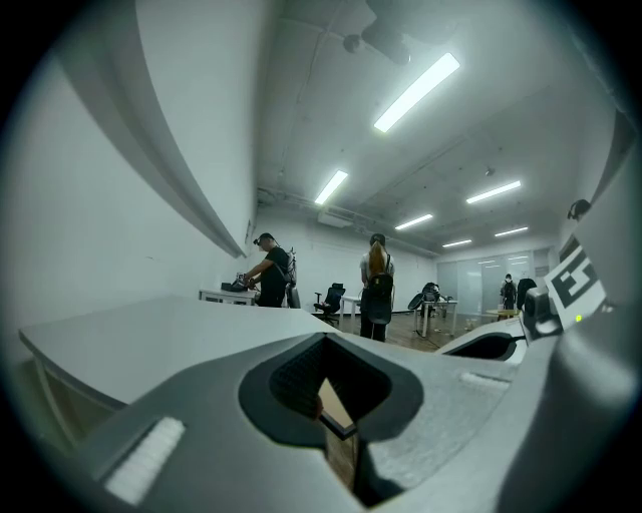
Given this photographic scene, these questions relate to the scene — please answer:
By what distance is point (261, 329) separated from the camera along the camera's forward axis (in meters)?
0.602

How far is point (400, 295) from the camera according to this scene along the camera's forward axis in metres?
5.538

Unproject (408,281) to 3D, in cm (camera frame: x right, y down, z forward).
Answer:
(365.1, 96.4, 581.2)

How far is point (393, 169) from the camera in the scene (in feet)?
9.065

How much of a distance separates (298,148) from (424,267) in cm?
709.0

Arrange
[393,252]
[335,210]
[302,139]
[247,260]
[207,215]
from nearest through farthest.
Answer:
[207,215] < [302,139] < [247,260] < [335,210] < [393,252]

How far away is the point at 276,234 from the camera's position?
4.130 m

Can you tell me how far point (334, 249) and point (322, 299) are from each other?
5.149 feet

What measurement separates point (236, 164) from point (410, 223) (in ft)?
14.317

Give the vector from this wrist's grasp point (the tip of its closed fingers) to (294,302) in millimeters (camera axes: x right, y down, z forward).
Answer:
(-353, 501, 1732)

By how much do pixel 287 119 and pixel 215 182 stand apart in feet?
5.559

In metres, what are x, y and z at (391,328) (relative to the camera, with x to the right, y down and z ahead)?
(1.665, 1.675, 3.234)

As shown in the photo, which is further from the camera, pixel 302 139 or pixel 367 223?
pixel 367 223

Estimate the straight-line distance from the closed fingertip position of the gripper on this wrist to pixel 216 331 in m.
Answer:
0.583

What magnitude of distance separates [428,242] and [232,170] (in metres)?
7.450

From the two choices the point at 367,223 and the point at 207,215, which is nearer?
the point at 207,215

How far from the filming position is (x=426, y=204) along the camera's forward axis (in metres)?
3.999

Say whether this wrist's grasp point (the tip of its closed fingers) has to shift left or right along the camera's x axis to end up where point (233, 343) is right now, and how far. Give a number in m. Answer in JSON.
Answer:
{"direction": "left", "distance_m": 0.296}

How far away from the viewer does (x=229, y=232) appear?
1.697 m

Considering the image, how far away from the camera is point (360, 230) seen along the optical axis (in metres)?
4.822

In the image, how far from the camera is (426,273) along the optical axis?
638.7 centimetres

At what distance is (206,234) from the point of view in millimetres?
1348

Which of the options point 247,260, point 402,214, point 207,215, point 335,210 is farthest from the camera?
point 402,214

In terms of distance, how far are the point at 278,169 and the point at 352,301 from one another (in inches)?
118.49

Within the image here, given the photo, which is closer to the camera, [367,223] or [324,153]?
[324,153]

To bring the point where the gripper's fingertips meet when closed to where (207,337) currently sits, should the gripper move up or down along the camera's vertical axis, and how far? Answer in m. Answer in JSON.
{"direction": "down", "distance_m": 0.211}

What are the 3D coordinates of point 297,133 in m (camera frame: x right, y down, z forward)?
(-0.409, -2.092, 2.094)
